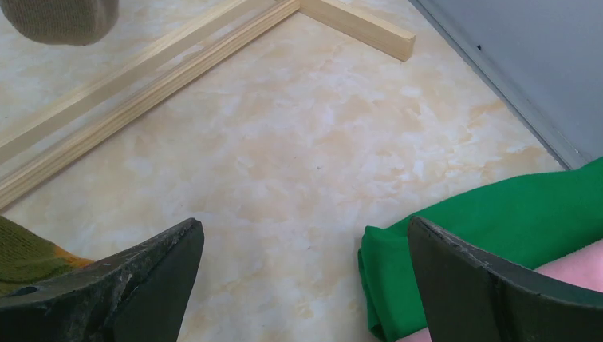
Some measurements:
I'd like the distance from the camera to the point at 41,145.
28.3 centimeters.
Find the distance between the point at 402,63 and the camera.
31.8 centimeters.
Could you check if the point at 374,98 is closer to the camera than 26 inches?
Yes.
